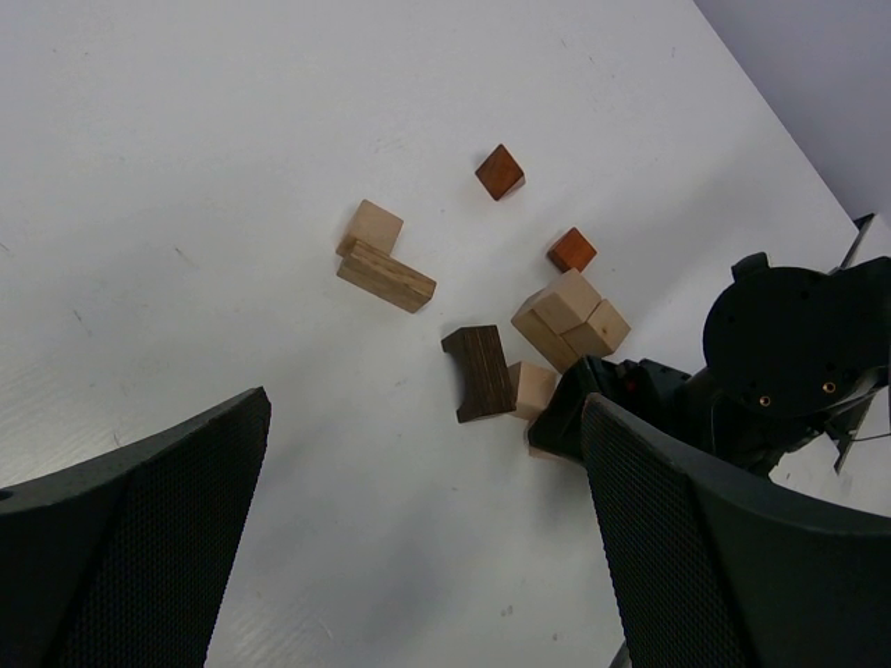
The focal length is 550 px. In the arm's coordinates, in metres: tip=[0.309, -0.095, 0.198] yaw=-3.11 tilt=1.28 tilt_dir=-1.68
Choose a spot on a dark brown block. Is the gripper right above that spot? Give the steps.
Dark brown block: pixel (475, 347)
Where the gripper would land: (294, 474)
Offset right in the picture ~ 0.102 m
Offset up in the picture ~ 0.086 m
Picture right, in the arm's axes = (cos(yaw), sin(yaw)) = (cos(-3.11), sin(-3.11)) = (-1.000, -0.032)
Picture up, in the arm's axes = (-sin(yaw), cos(yaw)) = (0.032, -1.000)
Move = offset right * picture right + offset up * picture up = 0.102 * (-1.000, -0.032) + 0.086 * (0.032, -1.000) = (-0.099, -0.089) m
New position = tip + move = (0.309, -0.095) + (-0.099, -0.089) = (0.210, -0.184) m
Length of the move = sqrt((-0.099)**2 + (-0.089)**2) = 0.133 m
Lined up (within 0.02 m)? 0.133 >= 0.02, so no
